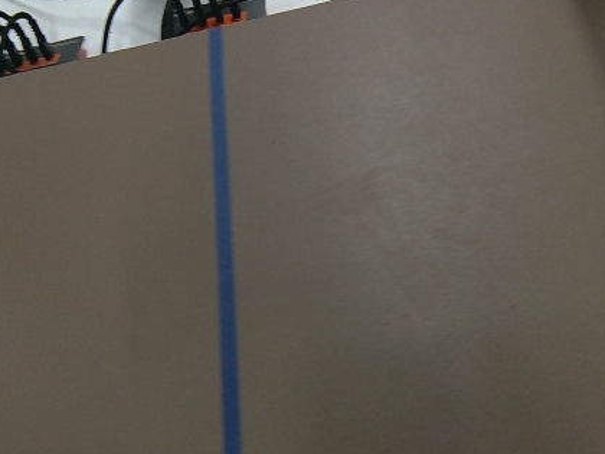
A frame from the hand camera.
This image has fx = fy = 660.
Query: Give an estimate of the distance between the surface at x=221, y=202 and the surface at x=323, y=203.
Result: It's about 6.5 centimetres.
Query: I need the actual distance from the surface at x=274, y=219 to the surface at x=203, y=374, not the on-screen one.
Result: Estimated: 10.1 centimetres.
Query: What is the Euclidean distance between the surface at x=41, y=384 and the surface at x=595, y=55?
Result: Looks like 38.8 centimetres.
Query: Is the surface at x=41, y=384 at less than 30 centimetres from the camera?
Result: No
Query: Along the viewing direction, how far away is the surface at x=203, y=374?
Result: Its depth is about 37.3 centimetres.
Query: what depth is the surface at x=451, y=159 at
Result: Estimated at 40.2 centimetres.
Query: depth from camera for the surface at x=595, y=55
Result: Its depth is about 41.5 centimetres.
